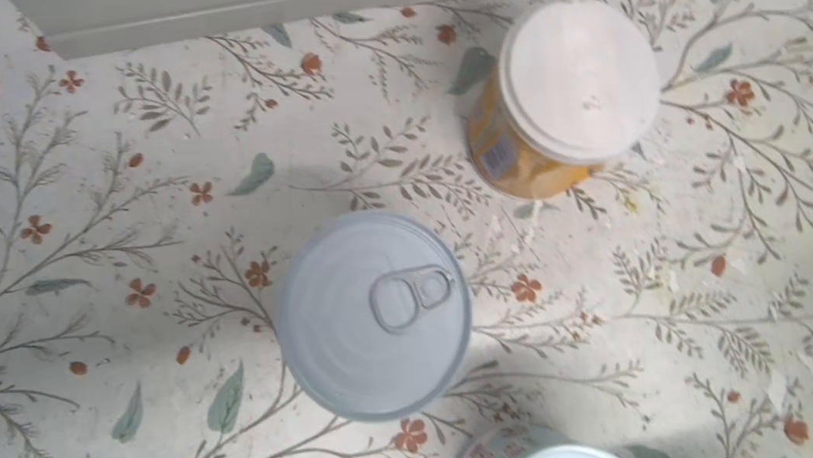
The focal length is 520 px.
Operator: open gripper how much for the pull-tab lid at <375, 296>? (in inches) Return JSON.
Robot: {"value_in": 2.9}
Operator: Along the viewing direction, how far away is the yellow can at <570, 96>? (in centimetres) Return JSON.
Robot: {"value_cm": 20.6}
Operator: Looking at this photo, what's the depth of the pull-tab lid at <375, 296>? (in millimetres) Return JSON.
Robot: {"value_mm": 202}
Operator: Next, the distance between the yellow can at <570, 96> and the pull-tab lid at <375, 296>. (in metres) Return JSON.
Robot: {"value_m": 0.106}
